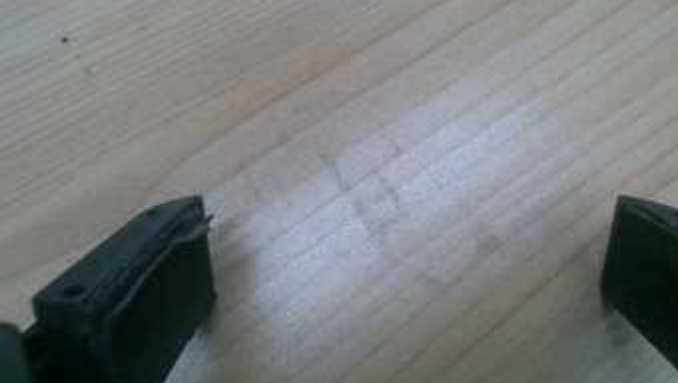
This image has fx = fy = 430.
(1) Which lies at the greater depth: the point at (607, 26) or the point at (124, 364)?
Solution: The point at (607, 26).
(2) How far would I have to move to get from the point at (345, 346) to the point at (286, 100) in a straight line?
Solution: 64 millimeters.
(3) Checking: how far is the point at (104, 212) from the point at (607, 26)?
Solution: 144 millimeters.
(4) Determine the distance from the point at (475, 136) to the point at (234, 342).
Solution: 77 millimeters.
